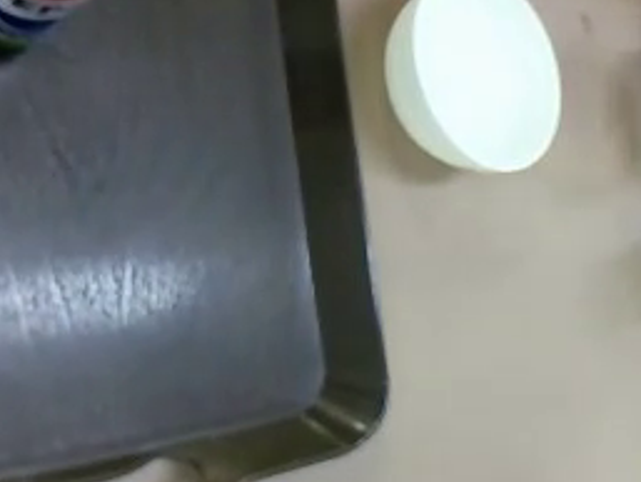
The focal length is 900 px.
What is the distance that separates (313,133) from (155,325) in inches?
4.86

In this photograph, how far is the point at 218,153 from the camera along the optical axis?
1.377ft

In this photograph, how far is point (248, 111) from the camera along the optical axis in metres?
0.43

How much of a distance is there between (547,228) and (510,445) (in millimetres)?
139

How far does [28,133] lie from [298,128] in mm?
138

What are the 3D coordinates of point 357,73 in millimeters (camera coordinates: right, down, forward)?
(19, -88, 470)

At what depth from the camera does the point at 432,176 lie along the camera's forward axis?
1.639 feet

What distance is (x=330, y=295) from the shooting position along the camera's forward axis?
44.1 centimetres

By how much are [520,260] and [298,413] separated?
0.604ft

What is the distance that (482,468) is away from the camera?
0.49 meters

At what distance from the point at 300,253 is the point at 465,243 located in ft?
0.39

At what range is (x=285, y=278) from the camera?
436 millimetres

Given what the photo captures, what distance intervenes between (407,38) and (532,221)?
0.16m

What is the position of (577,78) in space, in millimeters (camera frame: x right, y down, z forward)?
(173, -111, 590)

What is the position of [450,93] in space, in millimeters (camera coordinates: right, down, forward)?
(70, -80, 482)

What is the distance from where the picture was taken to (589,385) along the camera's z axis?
0.56 m

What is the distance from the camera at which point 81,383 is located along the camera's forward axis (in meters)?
0.36

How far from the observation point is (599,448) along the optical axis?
0.56 metres
